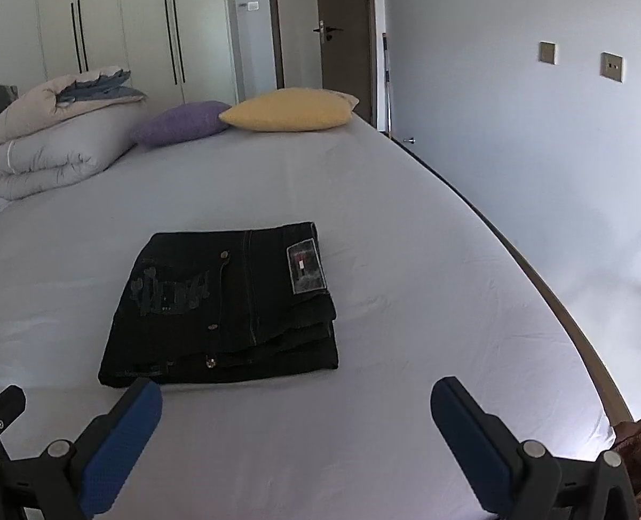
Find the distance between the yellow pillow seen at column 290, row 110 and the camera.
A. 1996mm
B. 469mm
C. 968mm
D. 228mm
C
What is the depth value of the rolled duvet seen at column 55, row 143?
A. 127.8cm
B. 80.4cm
B
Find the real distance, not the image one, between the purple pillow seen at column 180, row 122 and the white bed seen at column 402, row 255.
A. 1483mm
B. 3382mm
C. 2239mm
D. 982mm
D
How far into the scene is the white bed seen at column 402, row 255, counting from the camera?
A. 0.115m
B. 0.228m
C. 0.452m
C
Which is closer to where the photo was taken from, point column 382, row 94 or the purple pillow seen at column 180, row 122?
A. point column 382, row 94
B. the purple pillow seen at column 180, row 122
B
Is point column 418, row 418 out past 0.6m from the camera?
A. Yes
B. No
B
